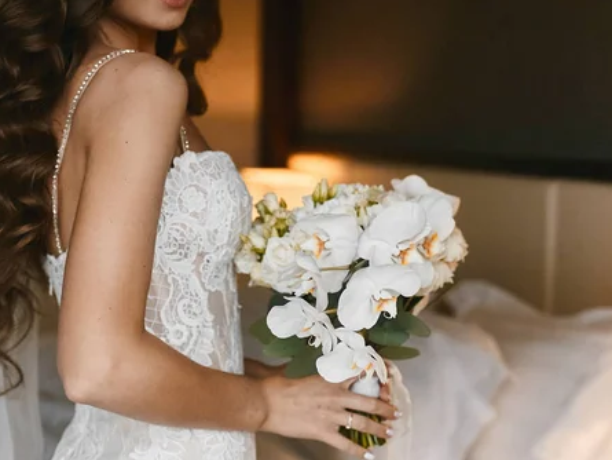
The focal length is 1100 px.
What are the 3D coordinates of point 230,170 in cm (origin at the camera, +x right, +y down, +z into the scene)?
(-12, -10, 176)

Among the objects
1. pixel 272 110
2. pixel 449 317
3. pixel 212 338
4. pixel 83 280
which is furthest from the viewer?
pixel 272 110

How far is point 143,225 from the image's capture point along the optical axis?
4.95 feet

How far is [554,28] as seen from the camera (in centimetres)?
311

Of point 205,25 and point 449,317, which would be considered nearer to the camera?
point 205,25

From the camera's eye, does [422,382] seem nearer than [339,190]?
No

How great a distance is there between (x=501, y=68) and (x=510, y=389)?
1117 millimetres

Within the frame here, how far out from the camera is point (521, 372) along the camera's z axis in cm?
260

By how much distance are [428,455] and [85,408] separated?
3.17 ft

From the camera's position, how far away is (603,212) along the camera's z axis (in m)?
2.92

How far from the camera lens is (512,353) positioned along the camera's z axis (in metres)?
2.67

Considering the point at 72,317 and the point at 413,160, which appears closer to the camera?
the point at 72,317

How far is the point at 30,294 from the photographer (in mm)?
1939

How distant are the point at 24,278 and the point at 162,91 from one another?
1.70 ft

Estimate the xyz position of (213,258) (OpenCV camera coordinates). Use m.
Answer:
(-0.15, 0.04, 1.75)

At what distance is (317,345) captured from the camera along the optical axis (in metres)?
1.71

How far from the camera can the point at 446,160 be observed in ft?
11.4

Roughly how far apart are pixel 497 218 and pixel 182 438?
1.73m

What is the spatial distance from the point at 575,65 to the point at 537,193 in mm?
370

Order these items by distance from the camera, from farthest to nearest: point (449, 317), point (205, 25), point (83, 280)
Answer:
1. point (449, 317)
2. point (205, 25)
3. point (83, 280)

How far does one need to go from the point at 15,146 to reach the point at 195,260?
33 cm

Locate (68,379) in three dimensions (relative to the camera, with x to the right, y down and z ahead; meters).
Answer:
(-0.33, 0.20, 1.51)

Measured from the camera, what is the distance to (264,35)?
164 inches
